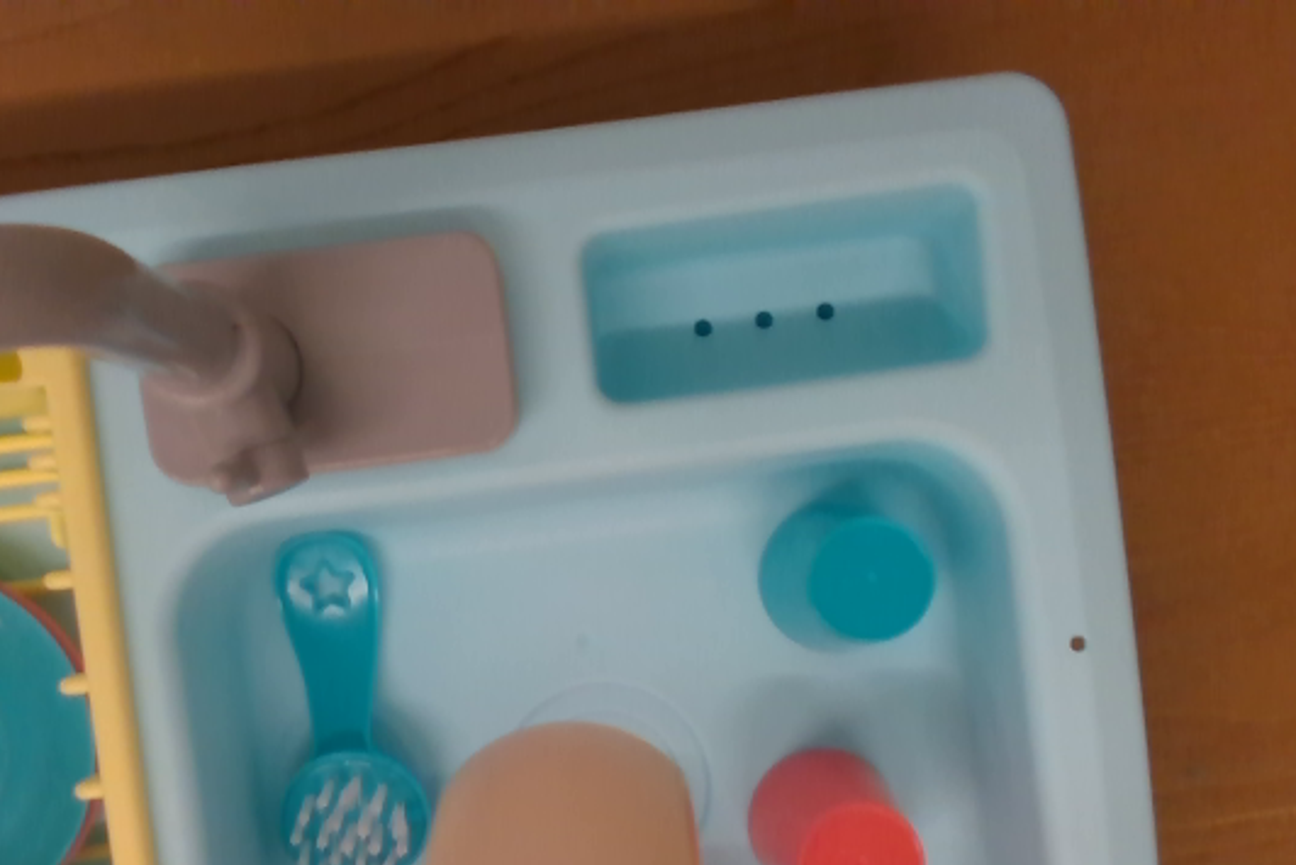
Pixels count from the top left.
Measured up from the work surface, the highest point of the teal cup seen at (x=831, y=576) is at 9.5 centimetres.
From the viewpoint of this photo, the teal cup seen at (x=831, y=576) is 35.7 centimetres away.
